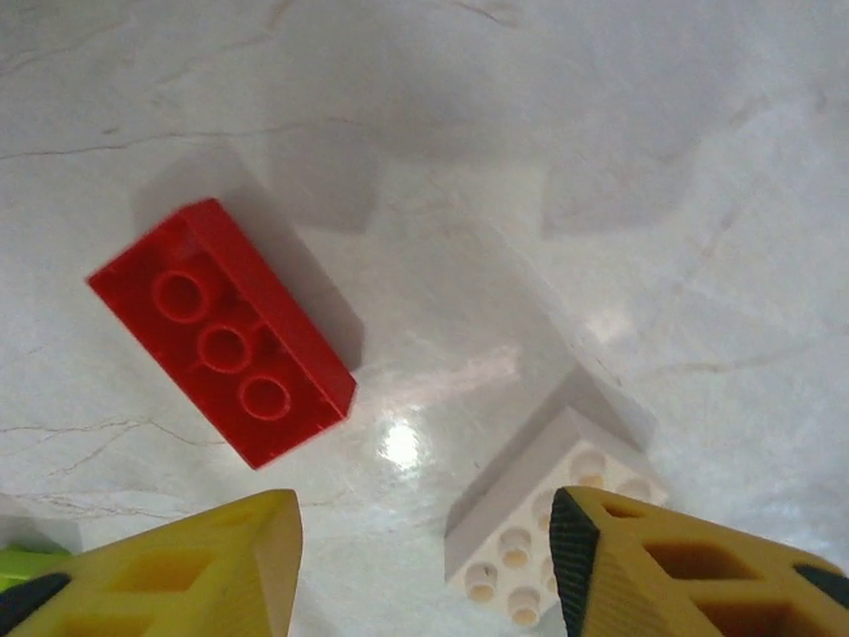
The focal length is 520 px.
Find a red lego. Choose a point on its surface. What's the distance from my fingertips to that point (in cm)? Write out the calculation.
Where the fingertips would meet: at (426, 516), depth ≈ 9.3 cm
Red lego: at (195, 292), depth ≈ 12.7 cm
Forward = object depth - fingertip depth = 12.7 - 9.3 = 3.4 cm
Right of the fingertips ≈ -5.6 cm
Down from the fingertips ≈ -4.2 cm
Distance = √(forward² + right² + down²) = √(3.4² + (-5.6)² + (-4.2)²) = 7.8 cm
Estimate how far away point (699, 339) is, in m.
0.146
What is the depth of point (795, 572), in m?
0.061
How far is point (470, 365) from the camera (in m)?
0.151
